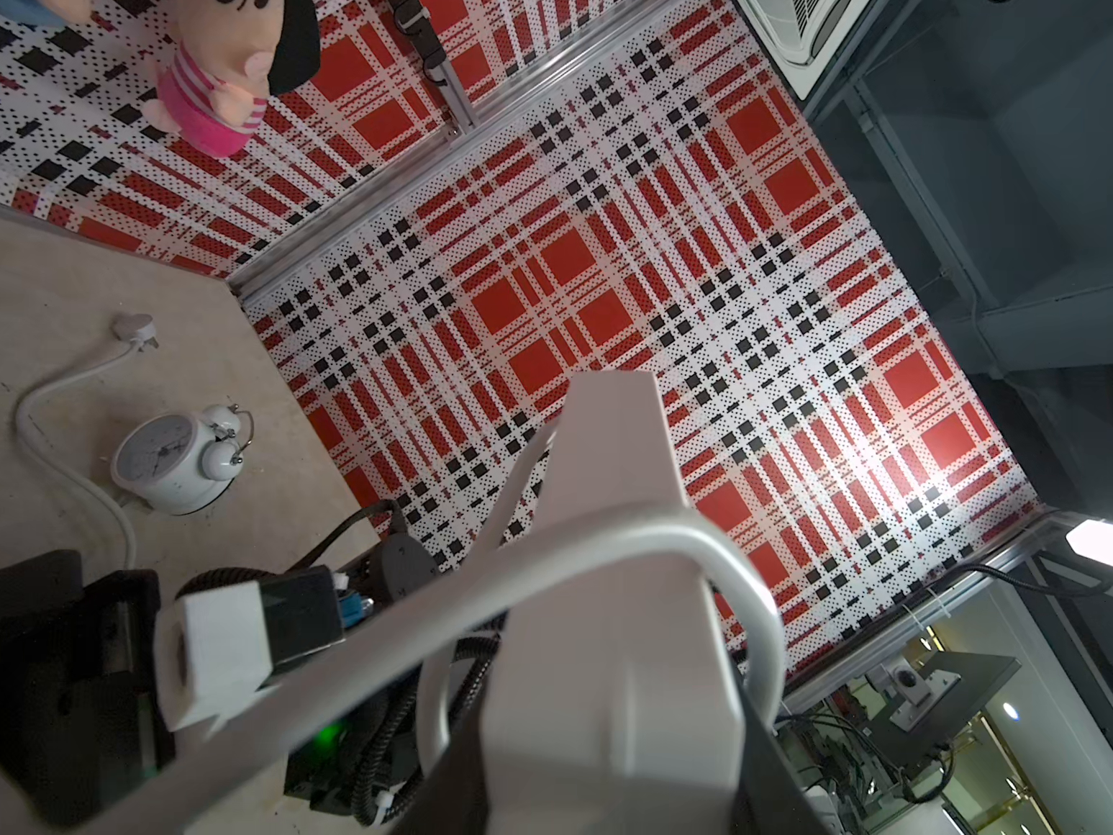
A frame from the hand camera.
Input: How wide does the hand have to open to take the white alarm clock (cm)?
Output: The width across the white alarm clock works out to 9.5 centimetres.
Input: Which object, the plug or the white alarm clock, has more distance to the camera?
Output: Of the plug and the white alarm clock, the more distant from the viewpoint is the plug.
